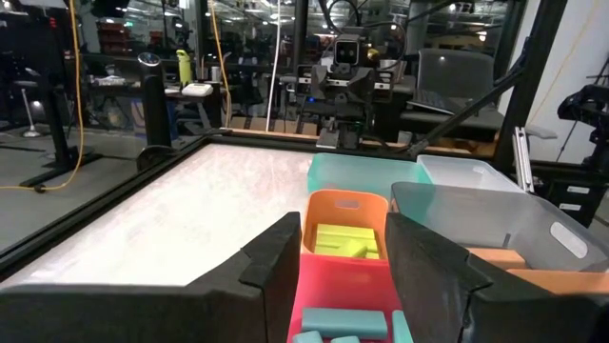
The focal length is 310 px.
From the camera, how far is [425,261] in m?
0.073

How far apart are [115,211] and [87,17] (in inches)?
138.93

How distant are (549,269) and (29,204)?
2817 millimetres

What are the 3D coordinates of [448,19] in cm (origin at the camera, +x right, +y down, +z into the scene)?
(151.0, -166.0, 325.9)

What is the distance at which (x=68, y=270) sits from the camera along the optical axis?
336mm

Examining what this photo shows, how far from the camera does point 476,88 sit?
5.176ft

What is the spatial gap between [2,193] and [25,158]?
2.661 feet

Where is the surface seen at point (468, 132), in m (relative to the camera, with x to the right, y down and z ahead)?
(0.520, -0.136, 0.987)

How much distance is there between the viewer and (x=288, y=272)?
0.083m

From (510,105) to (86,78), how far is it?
315.6 centimetres

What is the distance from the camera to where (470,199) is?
0.408 meters

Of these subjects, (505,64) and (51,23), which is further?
(505,64)

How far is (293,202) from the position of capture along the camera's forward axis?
517 mm

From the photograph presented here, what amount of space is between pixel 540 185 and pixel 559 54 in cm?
302.7

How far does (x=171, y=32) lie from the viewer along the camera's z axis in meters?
3.128

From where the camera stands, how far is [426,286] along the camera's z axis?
73 millimetres

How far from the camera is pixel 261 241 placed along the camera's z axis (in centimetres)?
8.2

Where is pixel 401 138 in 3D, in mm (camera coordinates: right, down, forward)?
(323, -126, 1059)

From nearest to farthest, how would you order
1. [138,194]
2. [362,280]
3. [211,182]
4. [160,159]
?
[362,280] < [138,194] < [211,182] < [160,159]

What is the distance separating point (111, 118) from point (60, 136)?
2.979 feet

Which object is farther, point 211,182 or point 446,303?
point 211,182

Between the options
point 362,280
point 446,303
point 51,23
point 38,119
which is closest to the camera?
point 446,303

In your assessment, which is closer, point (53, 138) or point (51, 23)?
point (51, 23)
